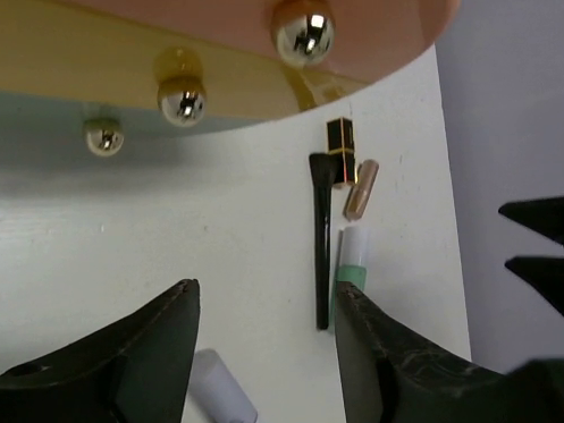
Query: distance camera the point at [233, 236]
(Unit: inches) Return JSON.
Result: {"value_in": 15.6}
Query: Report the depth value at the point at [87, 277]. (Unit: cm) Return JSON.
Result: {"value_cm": 30.0}
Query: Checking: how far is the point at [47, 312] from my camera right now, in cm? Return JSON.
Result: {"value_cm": 27.8}
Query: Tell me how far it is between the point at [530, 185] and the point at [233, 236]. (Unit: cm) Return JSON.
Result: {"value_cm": 55.2}
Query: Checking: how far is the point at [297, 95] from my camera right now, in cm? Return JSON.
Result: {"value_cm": 24.5}
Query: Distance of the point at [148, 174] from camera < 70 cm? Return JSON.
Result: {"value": true}
